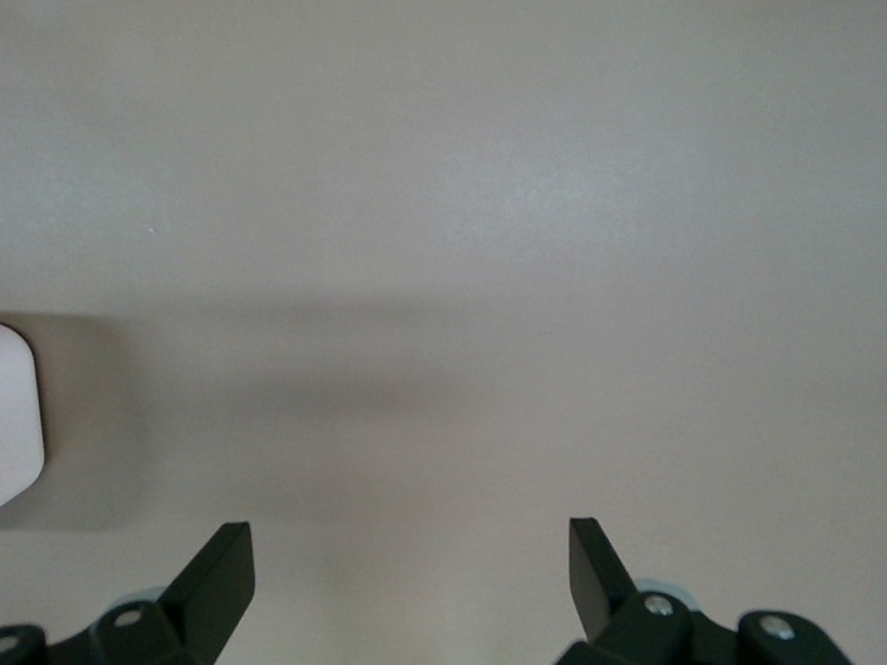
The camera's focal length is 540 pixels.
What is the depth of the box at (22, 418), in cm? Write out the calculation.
True size ≈ 16.5 cm
Edges: (22, 337), (22, 491)
Apparent size = 491 − 337 = 154 px
Distance = focal length × true size / apparent size = 540 × 16.5 / 154 = 57.9 cm
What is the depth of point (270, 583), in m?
0.635
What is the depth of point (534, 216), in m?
0.554
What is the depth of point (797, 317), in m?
0.567
